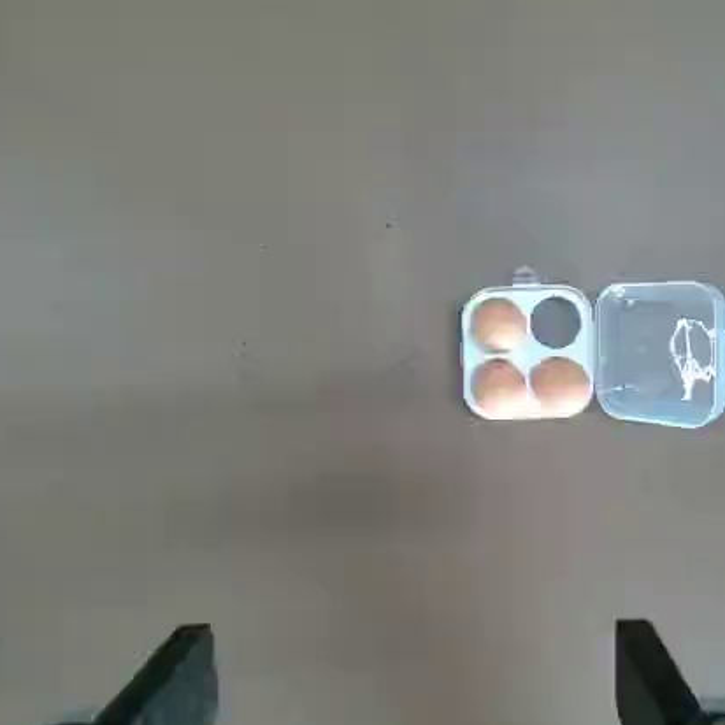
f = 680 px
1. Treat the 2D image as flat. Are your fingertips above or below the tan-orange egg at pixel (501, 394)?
In the 2D image, the fingertips are below the tan-orange egg at pixel (501, 394).
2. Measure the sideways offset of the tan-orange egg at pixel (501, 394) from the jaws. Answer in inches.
1.5 in right to line up with the tan-orange egg at pixel (501, 394).
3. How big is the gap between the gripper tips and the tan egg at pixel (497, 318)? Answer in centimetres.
Roughly 38.9 cm.
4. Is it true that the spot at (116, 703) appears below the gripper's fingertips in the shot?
Yes.
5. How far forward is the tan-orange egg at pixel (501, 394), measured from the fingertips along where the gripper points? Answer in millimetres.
Approximately 366 mm.
